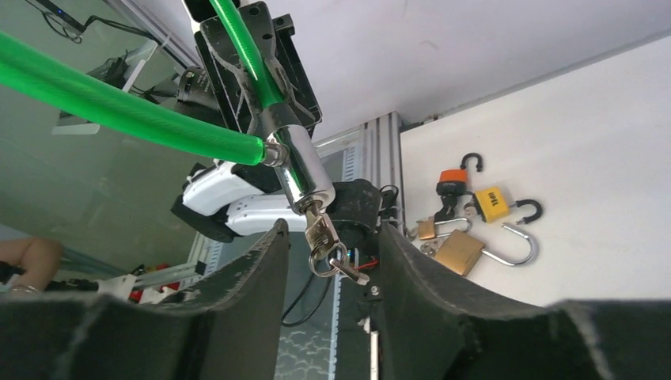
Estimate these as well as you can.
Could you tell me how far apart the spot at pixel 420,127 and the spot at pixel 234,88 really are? about 50.3cm
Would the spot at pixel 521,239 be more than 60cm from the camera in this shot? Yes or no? no
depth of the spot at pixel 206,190 about 49.5cm
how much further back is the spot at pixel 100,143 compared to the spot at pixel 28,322 about 129.9cm
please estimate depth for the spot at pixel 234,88 about 24.8cm
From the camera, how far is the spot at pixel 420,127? about 68.7cm
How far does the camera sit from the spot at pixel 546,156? about 51.2cm
